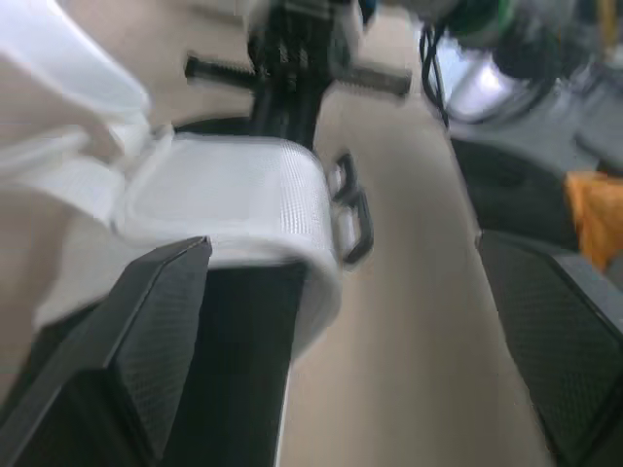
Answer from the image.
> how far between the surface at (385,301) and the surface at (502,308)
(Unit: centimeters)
13.7 cm.
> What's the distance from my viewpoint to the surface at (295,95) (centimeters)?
20.4 cm.
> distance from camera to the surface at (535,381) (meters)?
0.075 m.
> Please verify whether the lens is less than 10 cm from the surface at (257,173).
No.
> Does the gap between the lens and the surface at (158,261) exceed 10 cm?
No.
